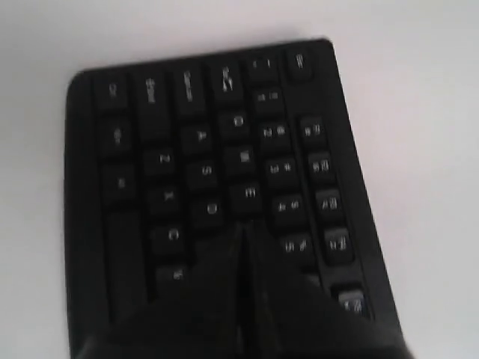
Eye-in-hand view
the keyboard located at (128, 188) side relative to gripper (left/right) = Left
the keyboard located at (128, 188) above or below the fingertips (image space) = Above
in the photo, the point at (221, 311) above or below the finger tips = Below
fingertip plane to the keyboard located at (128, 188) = 6 cm
